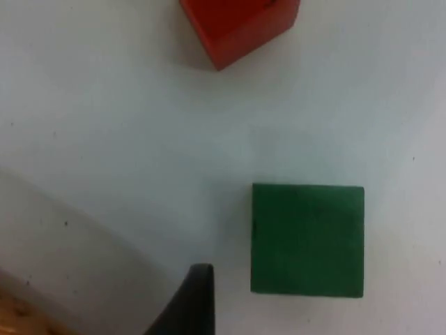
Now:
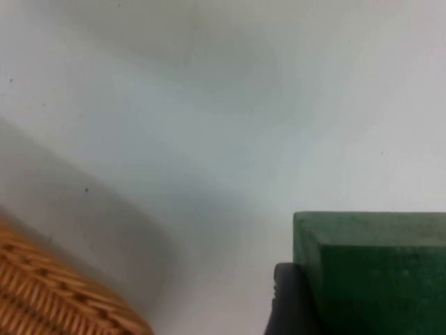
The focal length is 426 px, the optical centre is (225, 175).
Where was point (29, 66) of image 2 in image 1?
out of view
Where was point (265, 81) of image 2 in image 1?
[262, 84]
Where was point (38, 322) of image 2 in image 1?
out of view
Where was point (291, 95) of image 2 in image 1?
[295, 99]
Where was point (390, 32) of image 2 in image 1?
[409, 16]
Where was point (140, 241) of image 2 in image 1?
[127, 282]
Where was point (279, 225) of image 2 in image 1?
hidden
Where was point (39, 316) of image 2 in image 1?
out of view
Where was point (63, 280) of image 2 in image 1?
out of view
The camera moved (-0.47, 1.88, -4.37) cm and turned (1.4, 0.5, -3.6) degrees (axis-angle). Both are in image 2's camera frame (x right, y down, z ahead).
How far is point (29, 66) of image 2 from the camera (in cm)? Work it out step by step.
Same point in image 1: out of view, so can't triangulate
Estimated depth ~ 29.3 cm
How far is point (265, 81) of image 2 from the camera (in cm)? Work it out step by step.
Same point in image 1: (262, 84)
Lens distortion: small
Without the rotation = (262, 84) rotated by (-1.4, -0.5, 3.6) degrees = (263, 97)
Parallax in y = 97 - 81 = 16 px
Pixels from centre = 97 - 175 = -78 px
Depth = (focal length * move down - pixels from centre * move ahead) / parallax = (426 * 1.88 - (-78) * (-4.37)) / 16 = (800.88 - 340.86) / 16 = 460.02 / 16 = 28.8 cm
